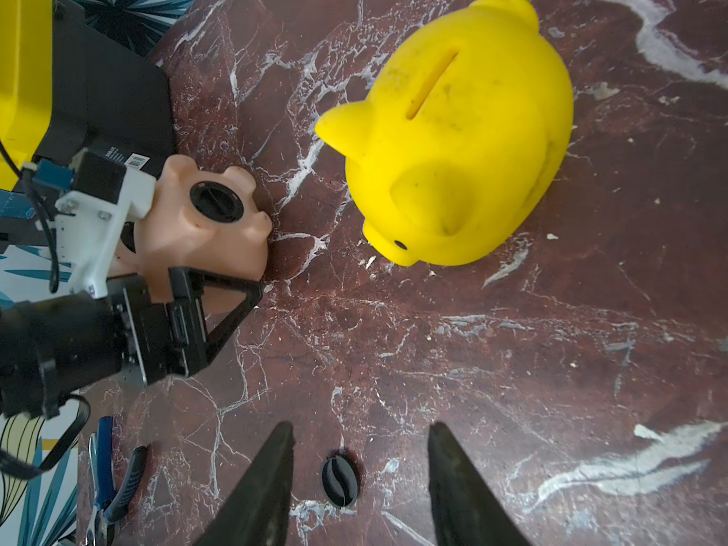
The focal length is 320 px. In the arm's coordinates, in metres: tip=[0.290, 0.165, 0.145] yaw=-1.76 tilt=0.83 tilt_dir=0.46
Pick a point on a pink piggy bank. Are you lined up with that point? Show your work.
Pink piggy bank: pixel (205, 231)
Spot straight below the gripper: (475, 371)
Offset right in the picture ≈ -0.175 m
Offset up in the picture ≈ 0.090 m
Picture right, in the arm's axes = (cos(yaw), sin(yaw)) = (cos(-1.76), sin(-1.76)) = (-0.188, -0.982)
Picture up, in the arm's axes = (-sin(yaw), cos(yaw)) = (0.982, -0.188)
Move = offset right × picture right + offset up × picture up = -0.175 × (-0.188, -0.982) + 0.090 × (0.982, -0.188) = (0.121, 0.155) m
New position = tip + move = (0.290, 0.165) + (0.121, 0.155) = (0.411, 0.320) m
Distance to move = √(0.121² + 0.155²) = 0.197 m
Lined up (within 0.02 m)? 0.197 ≥ 0.02, so no
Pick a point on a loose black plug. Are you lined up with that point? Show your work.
Loose black plug: pixel (340, 479)
Spot straight below the gripper: (475, 371)
Offset right in the picture ≈ -0.107 m
Offset up in the picture ≈ -0.087 m
Picture right, in the arm's axes = (cos(yaw), sin(yaw)) = (cos(-1.76), sin(-1.76)) = (-0.188, -0.982)
Picture up, in the arm's axes = (-sin(yaw), cos(yaw)) = (0.982, -0.188)
Move = offset right × picture right + offset up × picture up = -0.107 × (-0.188, -0.982) + (-0.087) × (0.982, -0.188) = (-0.065, 0.121) m
New position = tip + move = (0.290, 0.165) + (-0.065, 0.121) = (0.225, 0.286) m
Distance to move = √((-0.065)² + 0.121²) = 0.137 m
Lined up (within 0.02 m)? 0.137 ≥ 0.02, so no
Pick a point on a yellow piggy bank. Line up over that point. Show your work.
Yellow piggy bank: pixel (452, 137)
Spot straight below the gripper: (475, 371)
Offset right in the picture ≈ 0.021 m, after correcting for the viewing angle (in raw pixels, the point is left of the landing spot)
Offset up in the picture ≈ 0.098 m
Picture right, in the arm's axes = (cos(yaw), sin(yaw)) = (cos(-1.76), sin(-1.76)) = (-0.188, -0.982)
Picture up, in the arm's axes = (-sin(yaw), cos(yaw)) = (0.982, -0.188)
Move = offset right × picture right + offset up × picture up = 0.021 × (-0.188, -0.982) + 0.098 × (0.982, -0.188) = (0.092, -0.039) m
New position = tip + move = (0.290, 0.165) + (0.092, -0.039) = (0.382, 0.126) m
Distance to move = √(0.092² + (-0.039)²) = 0.100 m
Lined up before the move (within 0.02 m)? 0.100 ≥ 0.02, so no
